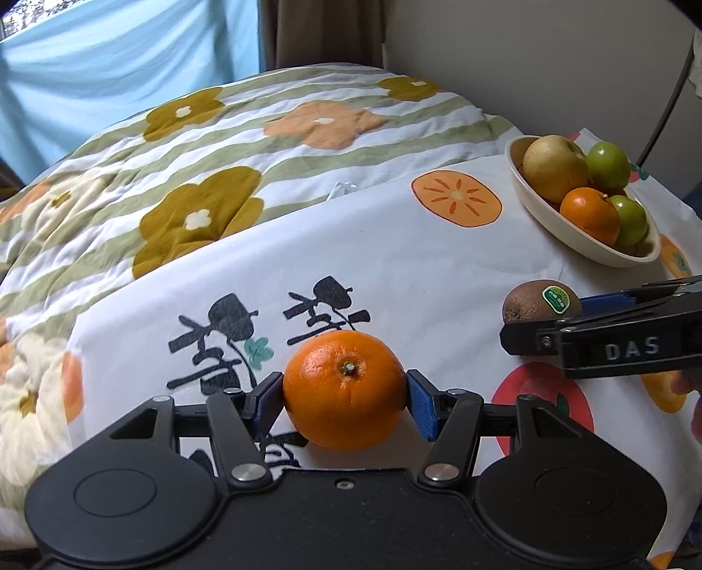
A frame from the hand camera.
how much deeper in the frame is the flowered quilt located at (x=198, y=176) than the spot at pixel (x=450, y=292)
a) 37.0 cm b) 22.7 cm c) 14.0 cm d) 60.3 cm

a)

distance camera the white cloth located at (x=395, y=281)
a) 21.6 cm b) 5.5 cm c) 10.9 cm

a)

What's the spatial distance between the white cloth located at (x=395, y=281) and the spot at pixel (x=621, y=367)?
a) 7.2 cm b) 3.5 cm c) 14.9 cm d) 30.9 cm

c)

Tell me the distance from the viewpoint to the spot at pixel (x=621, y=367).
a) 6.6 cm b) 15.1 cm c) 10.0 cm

c)

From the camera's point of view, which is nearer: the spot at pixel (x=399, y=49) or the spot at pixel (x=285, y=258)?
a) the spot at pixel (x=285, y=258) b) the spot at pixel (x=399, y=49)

a)

